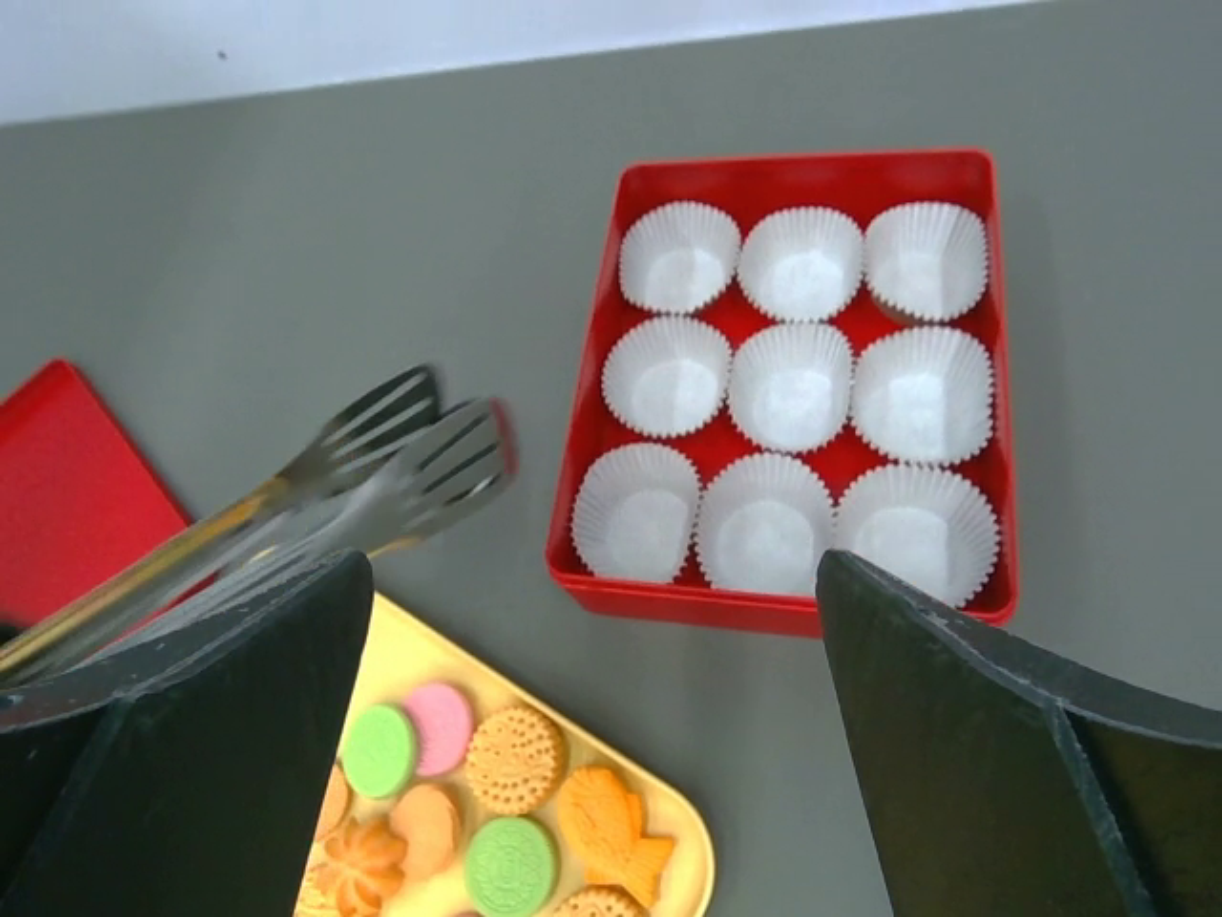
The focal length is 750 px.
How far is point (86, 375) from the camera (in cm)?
54.7
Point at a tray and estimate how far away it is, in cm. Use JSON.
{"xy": [409, 654], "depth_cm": 39.7}
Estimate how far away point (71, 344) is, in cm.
56.7
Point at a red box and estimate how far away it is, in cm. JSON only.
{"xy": [854, 182], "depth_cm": 42.2}
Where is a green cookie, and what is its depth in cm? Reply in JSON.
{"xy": [379, 749], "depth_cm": 36.8}
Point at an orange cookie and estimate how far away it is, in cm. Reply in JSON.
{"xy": [516, 755], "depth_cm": 35.2}
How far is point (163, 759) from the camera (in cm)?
8.0
